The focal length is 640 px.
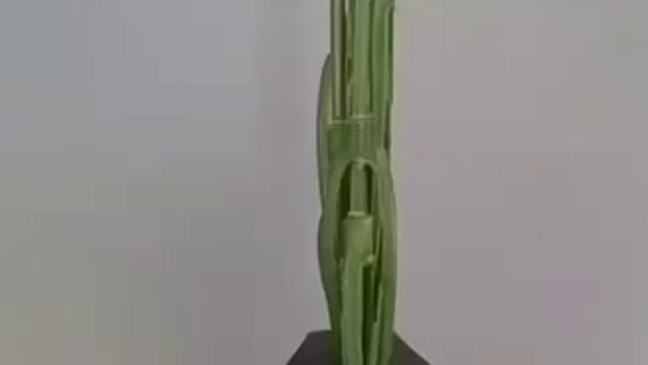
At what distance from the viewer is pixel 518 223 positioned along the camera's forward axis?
0.174m

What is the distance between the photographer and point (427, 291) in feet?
0.561

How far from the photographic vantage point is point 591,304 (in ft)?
0.579

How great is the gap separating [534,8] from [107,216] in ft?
0.405

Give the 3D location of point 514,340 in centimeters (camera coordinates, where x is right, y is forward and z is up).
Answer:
(5.2, 17.4, -4.4)

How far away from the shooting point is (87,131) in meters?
0.161

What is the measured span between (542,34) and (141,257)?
0.395ft

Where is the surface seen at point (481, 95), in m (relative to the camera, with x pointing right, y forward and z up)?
(0.041, 0.173, 0.022)

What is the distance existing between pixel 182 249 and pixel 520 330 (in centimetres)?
9.4

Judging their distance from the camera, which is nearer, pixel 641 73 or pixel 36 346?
pixel 36 346

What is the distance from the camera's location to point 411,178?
0.171 metres

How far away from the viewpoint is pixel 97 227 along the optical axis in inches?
6.32

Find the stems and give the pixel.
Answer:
[356, 192]

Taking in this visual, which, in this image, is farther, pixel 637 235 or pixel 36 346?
pixel 637 235

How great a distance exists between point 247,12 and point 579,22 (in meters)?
0.087

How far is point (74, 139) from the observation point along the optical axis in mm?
160

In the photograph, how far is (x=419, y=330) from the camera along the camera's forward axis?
17.1cm
